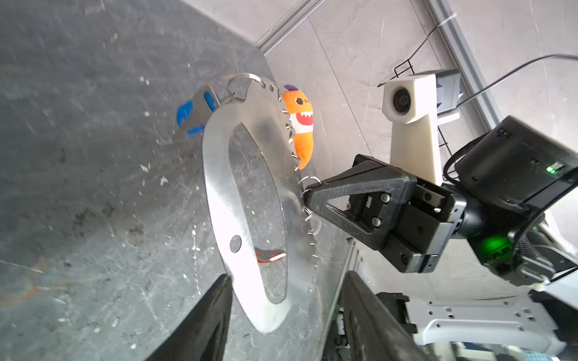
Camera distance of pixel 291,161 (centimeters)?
15.3 centimetres
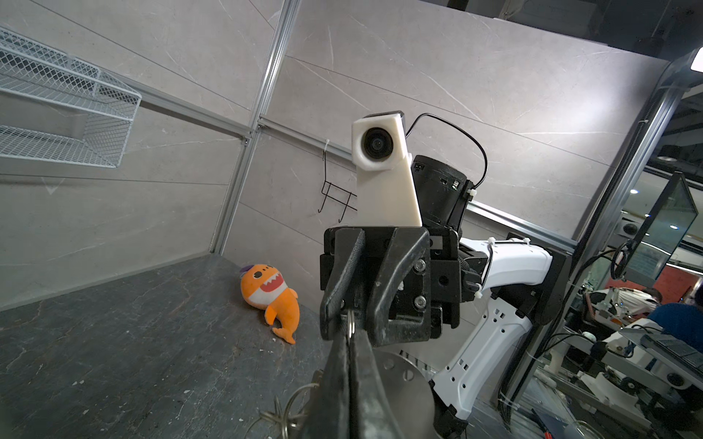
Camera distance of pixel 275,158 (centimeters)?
86.0 centimetres
